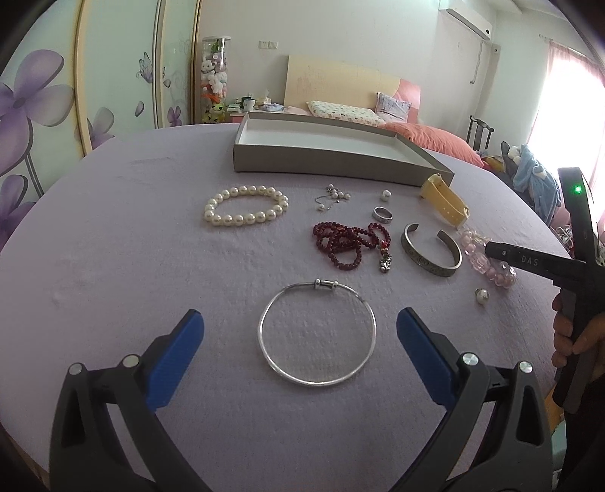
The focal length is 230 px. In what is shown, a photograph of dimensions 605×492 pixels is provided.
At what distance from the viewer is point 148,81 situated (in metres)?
0.867

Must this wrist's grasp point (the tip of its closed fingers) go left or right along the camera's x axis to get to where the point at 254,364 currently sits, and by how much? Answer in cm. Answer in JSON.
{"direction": "left", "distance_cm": 2.5}

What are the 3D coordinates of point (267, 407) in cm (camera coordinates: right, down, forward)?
(-1.7, 8.0, 9.5)

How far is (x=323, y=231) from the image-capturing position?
19.8 centimetres

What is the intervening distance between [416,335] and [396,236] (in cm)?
14.1

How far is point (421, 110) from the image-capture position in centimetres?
215.9

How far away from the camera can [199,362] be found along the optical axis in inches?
4.19

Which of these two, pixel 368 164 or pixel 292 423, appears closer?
pixel 292 423

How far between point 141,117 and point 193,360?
141.8cm

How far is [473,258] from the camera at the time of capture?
0.206 m

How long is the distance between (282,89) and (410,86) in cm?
141.1

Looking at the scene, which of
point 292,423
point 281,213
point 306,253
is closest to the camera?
point 292,423

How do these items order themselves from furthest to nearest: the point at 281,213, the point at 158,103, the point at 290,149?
1. the point at 158,103
2. the point at 290,149
3. the point at 281,213

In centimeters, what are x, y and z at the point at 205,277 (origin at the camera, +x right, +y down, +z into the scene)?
(-6.5, 2.1, 14.8)

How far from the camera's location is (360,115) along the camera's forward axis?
1.743 metres

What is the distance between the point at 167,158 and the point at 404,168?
339 millimetres

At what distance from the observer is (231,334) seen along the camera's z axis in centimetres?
12.2

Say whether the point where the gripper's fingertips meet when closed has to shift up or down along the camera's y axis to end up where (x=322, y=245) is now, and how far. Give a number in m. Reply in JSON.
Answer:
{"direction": "up", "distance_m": 0.036}

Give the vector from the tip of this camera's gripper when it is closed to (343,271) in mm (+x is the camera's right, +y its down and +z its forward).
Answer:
(32, -17, 40)

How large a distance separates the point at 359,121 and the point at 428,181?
1820 mm

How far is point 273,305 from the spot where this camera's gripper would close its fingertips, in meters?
0.020

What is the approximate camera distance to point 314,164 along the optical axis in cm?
26.9

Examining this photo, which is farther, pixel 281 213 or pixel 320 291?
pixel 281 213

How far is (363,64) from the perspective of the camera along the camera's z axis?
176.4 cm

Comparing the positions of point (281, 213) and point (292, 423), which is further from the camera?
point (281, 213)

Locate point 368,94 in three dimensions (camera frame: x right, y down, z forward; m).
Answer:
(0.687, -1.567, 1.950)

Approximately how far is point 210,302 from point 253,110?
2.074 meters
